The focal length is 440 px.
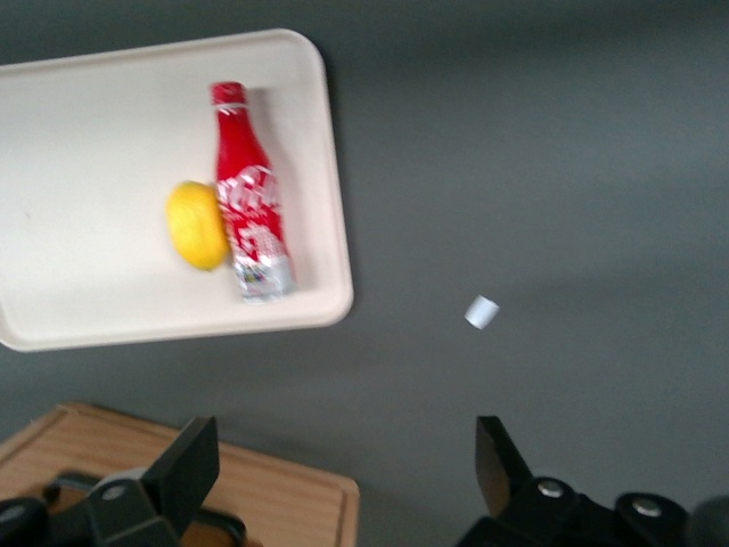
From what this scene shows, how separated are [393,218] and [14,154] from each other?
1.190 feet

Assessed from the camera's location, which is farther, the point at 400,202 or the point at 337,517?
the point at 337,517

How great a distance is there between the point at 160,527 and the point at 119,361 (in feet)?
1.49

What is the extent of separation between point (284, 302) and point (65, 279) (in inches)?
8.82

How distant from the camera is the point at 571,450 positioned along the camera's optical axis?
0.48 m

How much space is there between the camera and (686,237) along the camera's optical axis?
412mm

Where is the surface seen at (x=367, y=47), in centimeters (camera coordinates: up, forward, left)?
(19.7, 37.9, 0.2)

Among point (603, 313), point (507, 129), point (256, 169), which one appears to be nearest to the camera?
point (256, 169)

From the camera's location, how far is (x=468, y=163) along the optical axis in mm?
401

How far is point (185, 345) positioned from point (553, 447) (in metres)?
0.41

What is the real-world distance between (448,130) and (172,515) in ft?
1.19

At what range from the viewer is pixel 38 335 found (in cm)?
45.8

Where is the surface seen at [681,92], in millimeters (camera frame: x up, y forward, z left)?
(159, 380, -273)

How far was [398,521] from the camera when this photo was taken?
509mm

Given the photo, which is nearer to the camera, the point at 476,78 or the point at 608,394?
the point at 476,78

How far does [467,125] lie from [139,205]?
12.49 inches

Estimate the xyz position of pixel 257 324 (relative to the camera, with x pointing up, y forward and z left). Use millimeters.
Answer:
(-51, 447, 114)

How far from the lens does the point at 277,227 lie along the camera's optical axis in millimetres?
384

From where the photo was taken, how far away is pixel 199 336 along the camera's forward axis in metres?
0.46

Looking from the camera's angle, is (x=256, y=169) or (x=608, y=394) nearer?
(x=256, y=169)

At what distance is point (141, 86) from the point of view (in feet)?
1.28

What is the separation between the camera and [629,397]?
0.46 metres

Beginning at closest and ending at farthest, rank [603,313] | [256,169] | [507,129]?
[256,169] < [507,129] < [603,313]
